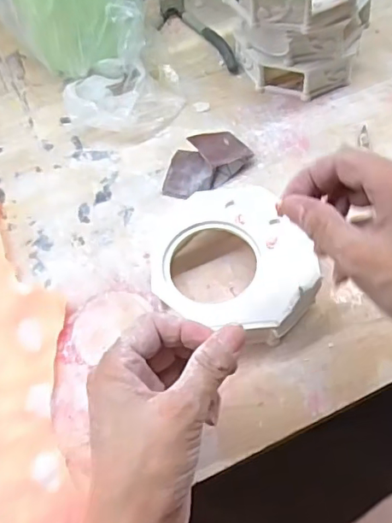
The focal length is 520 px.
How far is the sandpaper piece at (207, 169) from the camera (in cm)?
45.0
